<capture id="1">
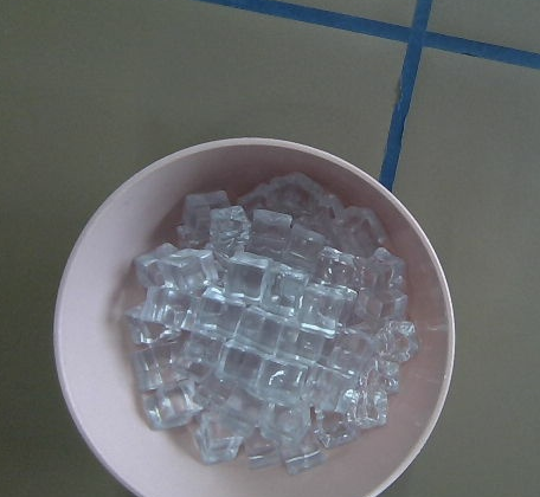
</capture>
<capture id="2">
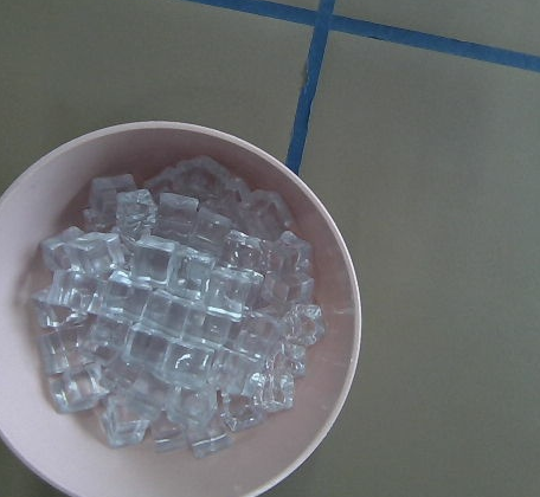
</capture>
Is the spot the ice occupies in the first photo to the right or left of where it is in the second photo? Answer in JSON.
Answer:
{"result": "right"}
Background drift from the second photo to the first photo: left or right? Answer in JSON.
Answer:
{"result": "right"}
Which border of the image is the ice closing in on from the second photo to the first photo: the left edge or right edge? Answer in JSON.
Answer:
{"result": "right edge"}
